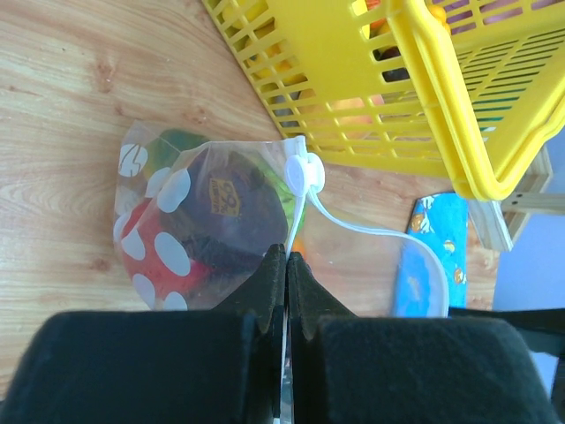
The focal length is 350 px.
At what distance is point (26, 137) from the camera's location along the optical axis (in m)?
0.275

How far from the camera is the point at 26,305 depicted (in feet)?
0.930

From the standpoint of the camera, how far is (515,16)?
15.43 inches

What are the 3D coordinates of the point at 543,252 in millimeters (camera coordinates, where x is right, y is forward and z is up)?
(544, 726, -79)

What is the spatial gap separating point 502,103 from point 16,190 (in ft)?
1.357

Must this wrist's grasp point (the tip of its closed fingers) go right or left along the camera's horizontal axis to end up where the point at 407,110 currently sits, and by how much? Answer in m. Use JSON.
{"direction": "right", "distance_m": 0.080}

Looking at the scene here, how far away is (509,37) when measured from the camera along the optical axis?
398 mm

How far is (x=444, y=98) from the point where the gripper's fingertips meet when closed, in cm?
13.0

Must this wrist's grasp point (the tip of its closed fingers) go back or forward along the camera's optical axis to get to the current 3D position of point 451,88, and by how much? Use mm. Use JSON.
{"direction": "forward", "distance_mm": 37}

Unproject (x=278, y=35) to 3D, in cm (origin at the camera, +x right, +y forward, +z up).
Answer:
(-0.8, 28.0, 14.6)

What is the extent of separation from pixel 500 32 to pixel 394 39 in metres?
0.310

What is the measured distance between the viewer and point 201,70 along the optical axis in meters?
0.350

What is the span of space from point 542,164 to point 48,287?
2.897 ft

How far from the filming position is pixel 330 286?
470 millimetres

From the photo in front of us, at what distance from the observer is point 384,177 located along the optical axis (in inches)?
20.29

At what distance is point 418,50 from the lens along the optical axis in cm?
18.4

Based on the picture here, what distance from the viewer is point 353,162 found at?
1.076 ft

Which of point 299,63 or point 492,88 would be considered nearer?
point 299,63

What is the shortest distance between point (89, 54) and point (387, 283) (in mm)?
477

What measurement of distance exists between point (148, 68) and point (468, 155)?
285mm

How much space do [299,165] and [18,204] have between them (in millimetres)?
267

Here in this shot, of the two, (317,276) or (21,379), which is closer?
(21,379)

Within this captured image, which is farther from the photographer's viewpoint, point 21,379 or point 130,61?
point 130,61

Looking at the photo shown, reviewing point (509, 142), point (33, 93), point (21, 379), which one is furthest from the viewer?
point (33, 93)

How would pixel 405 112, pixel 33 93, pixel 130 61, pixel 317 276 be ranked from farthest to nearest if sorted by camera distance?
pixel 317 276 → pixel 130 61 → pixel 33 93 → pixel 405 112

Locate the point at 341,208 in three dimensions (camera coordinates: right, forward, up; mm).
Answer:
(72, 471, 10)

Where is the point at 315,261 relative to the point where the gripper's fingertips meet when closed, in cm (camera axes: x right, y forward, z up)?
(3.7, 30.2, -4.1)
